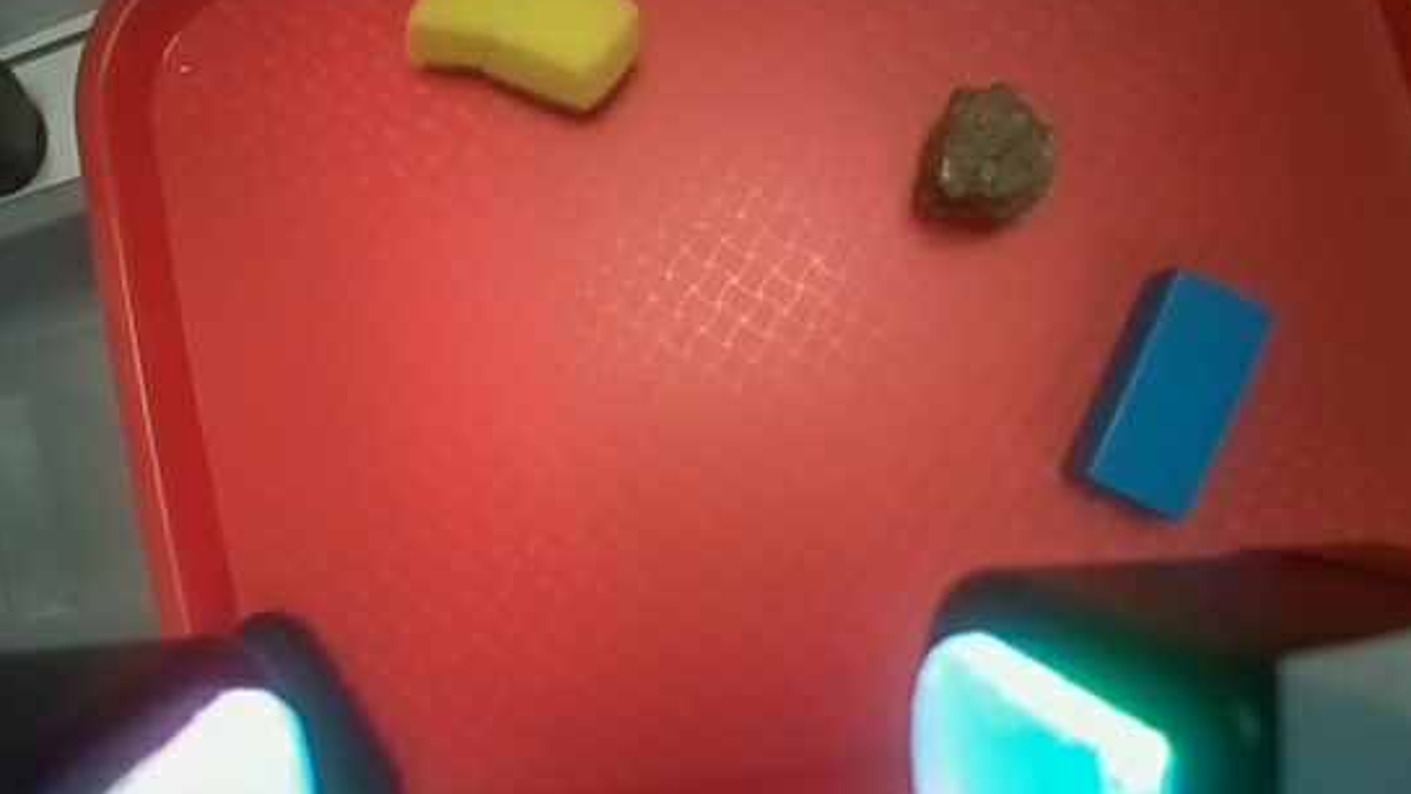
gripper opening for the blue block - 3.3 cm
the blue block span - 6.3 cm
